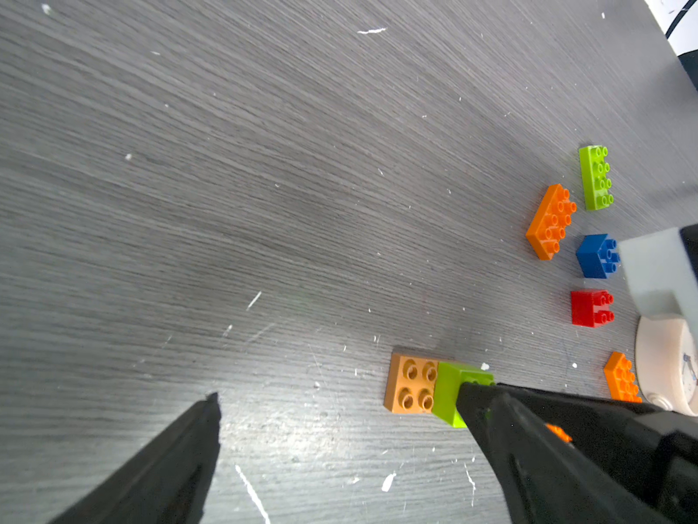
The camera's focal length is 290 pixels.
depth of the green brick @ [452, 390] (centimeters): 17.9
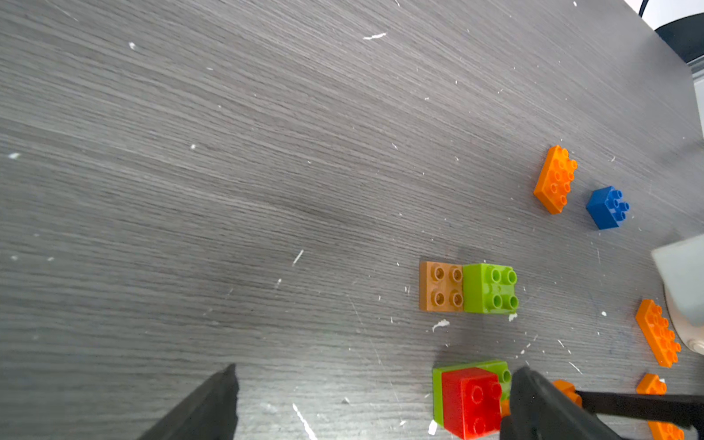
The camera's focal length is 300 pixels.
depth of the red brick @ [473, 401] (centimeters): 17.3
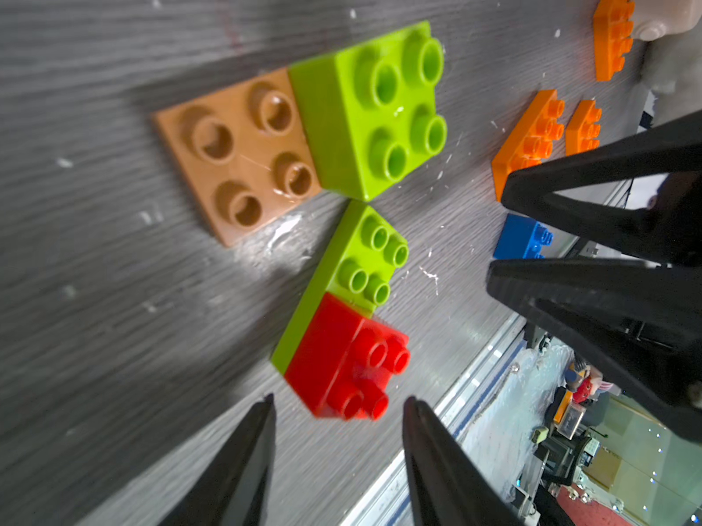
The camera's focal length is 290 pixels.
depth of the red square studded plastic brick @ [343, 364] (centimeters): 8.6
